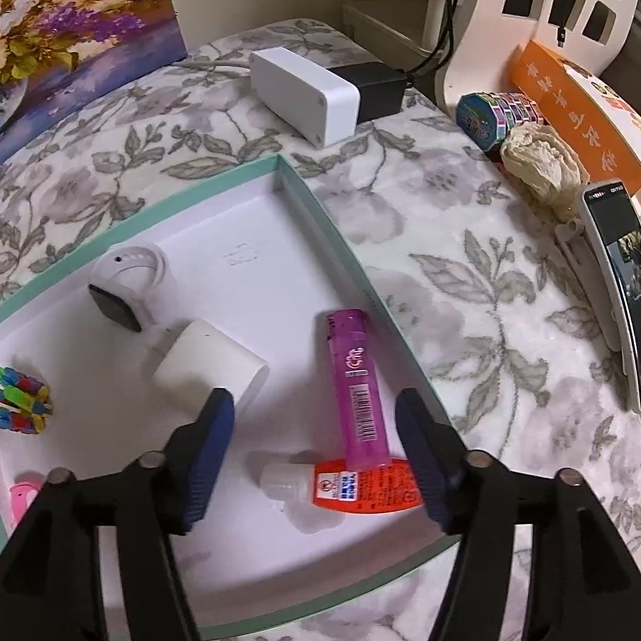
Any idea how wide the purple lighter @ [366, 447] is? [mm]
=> About 19 mm.
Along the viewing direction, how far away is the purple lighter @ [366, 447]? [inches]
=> 5 in or so.
